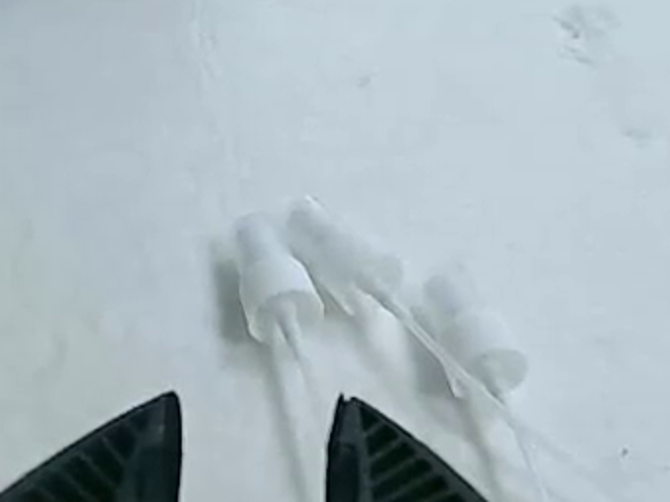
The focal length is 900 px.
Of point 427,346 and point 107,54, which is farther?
point 107,54

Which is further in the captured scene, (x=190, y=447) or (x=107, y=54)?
(x=107, y=54)

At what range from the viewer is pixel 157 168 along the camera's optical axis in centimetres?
36.8

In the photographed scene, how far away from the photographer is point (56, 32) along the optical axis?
1.410 ft

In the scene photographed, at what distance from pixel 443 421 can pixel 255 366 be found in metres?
0.06

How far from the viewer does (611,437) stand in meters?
0.31

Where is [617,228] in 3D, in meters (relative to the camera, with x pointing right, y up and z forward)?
(0.115, 0.009, 0.391)

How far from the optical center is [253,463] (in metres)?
0.27

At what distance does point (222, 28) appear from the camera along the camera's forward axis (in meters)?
0.46

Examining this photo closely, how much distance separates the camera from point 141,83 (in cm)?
41.0

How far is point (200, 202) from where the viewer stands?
0.36 m

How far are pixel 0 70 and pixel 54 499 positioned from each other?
0.34m

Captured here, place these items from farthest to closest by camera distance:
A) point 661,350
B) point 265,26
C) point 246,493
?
point 265,26 > point 661,350 > point 246,493

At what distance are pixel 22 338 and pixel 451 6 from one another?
320mm

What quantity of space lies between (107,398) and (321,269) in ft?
0.31

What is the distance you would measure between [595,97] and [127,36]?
0.23m

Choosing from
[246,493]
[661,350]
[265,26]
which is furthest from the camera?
[265,26]

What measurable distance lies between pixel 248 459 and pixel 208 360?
0.04 m

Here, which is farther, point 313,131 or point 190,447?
point 313,131

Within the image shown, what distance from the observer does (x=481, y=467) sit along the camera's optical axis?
0.950ft

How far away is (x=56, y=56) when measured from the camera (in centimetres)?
41.5

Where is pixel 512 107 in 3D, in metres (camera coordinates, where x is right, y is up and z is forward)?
(0.083, 0.068, 0.446)

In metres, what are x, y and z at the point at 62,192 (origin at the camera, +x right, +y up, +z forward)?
(-0.108, 0.024, 0.348)
